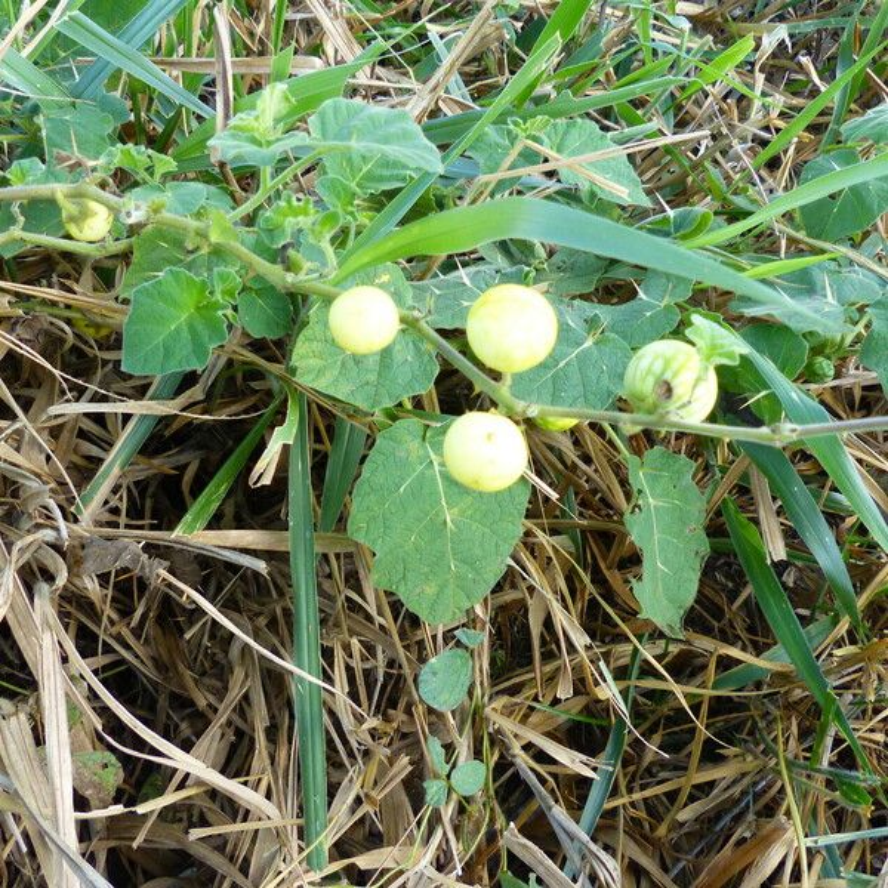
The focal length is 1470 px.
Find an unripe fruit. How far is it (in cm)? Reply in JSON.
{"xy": [671, 381], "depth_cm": 39.0}
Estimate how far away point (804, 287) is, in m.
0.569
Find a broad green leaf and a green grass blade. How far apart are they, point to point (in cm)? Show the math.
Broad green leaf: pixel (552, 233), depth ≈ 41.8 cm
Green grass blade: pixel (305, 646), depth ≈ 50.4 cm
Gap across the image ≈ 15.1 cm
Depth gap = 50.4 − 41.8 = 8.6 cm
Total distance = √(gap across the image² + depth gap²) = √(15.1² + 8.6²) = 17.4 cm
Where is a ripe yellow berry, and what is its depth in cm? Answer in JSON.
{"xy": [512, 327], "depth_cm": 38.4}
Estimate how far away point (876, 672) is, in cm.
59.7
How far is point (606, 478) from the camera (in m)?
0.576
